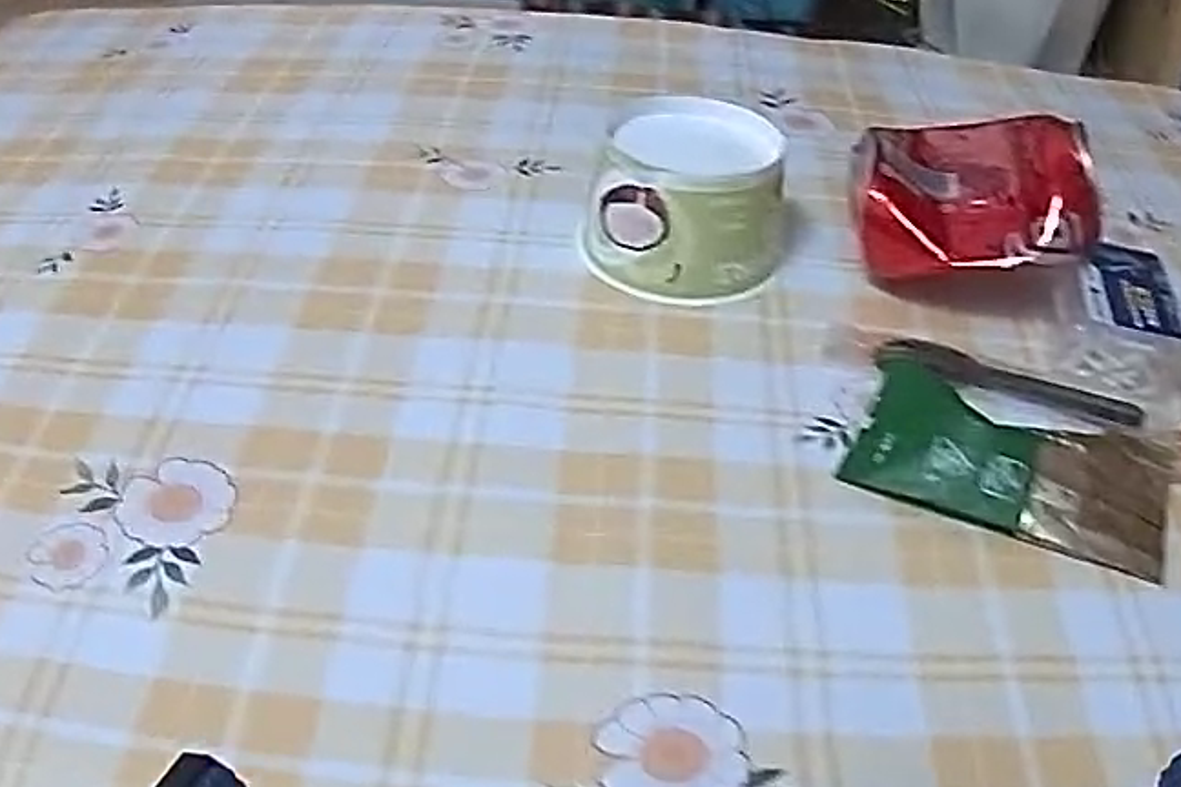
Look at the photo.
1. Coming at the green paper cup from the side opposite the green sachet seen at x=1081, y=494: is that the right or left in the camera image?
left
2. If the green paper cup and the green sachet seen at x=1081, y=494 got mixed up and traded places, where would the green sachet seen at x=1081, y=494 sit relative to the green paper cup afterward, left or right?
left
